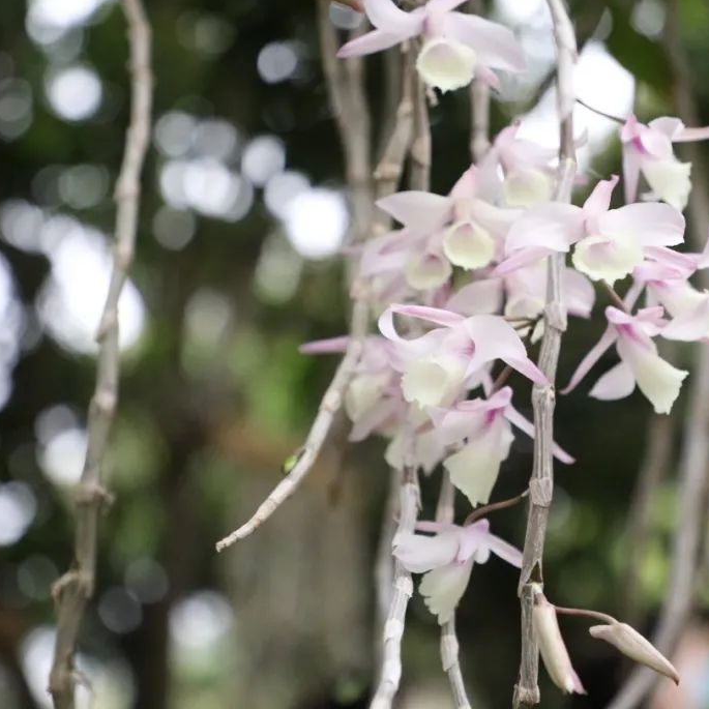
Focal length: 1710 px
(1) In the real world, how wide is the flower bud at (554, 647)?
Solution: 7 mm.
(2) Which object, the flower bud at (554, 647) or the orchid petal at (646, 223), has more distance to the camera?
Solution: The orchid petal.
(3) What's the end-to-end length of the orchid petal at (646, 223)?
Solution: 24 mm.
(4) Please give distance of the flower bud at (554, 647) from the cluster of orchid flower at (499, 300).
Solution: 128 mm.
